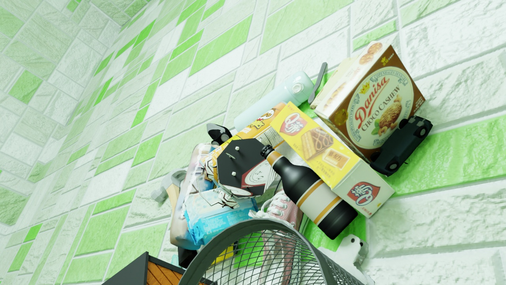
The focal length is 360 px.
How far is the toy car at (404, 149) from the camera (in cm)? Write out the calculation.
Opposite edges: (422, 117), (379, 172)
True size across the view ≈ 11.0 cm
Apparent size = √((422 - 379)² + (172 - 117)²) = 70 px
Distance = focal length × true size / apparent size = 360 × 11.0 / 70 = 56.6 cm
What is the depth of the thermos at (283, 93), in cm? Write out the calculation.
Opposite edges: (236, 129), (311, 80)
True size across the view ≈ 20.8 cm
Apparent size = √((311 - 236)² + (129 - 80)²) = 90 px
Distance = focal length × true size / apparent size = 360 × 20.8 / 90 = 83.2 cm
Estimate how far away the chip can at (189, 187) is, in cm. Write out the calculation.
Opposite edges: (206, 143), (182, 248)
True size across the view ≈ 23.4 cm
Apparent size = √((206 - 182)² + (248 - 143)²) = 108 px
Distance = focal length × true size / apparent size = 360 × 23.4 / 108 = 78.0 cm
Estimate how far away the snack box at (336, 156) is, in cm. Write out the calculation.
Opposite edges: (277, 115), (382, 205)
True size across the view ≈ 23.7 cm
Apparent size = √((382 - 277)² + (205 - 115)²) = 138 px
Distance = focal length × true size / apparent size = 360 × 23.7 / 138 = 61.8 cm
